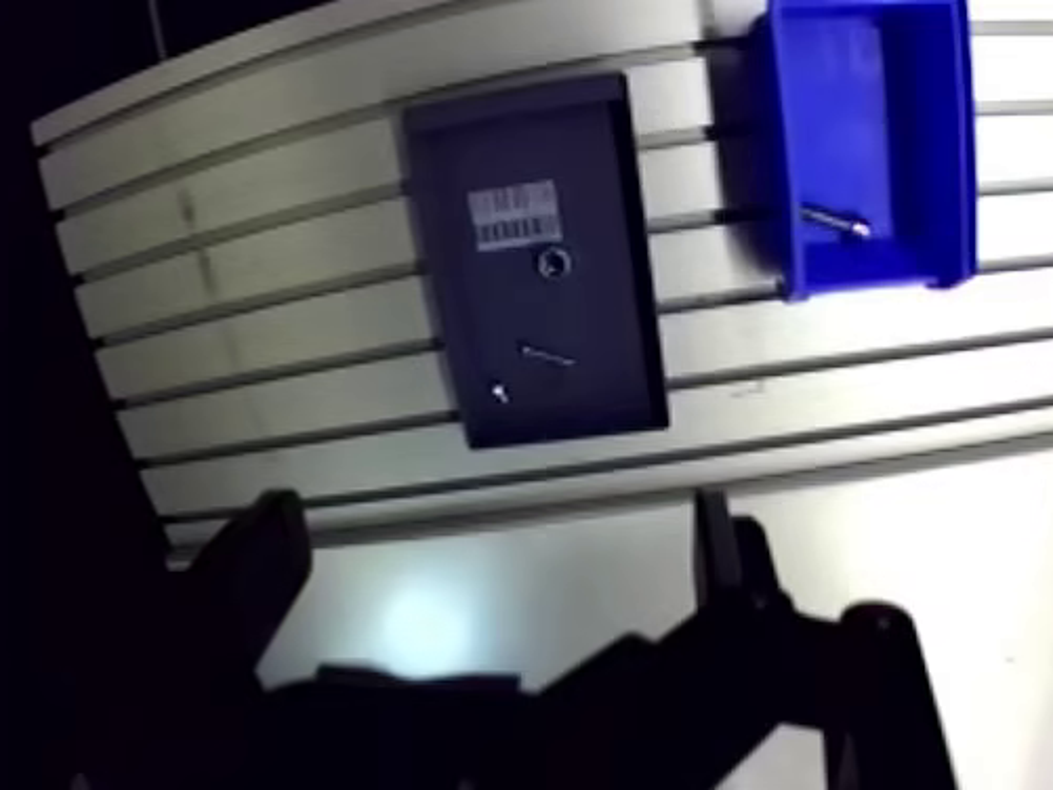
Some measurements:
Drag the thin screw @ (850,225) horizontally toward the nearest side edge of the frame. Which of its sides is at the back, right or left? left
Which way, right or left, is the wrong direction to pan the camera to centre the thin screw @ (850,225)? left
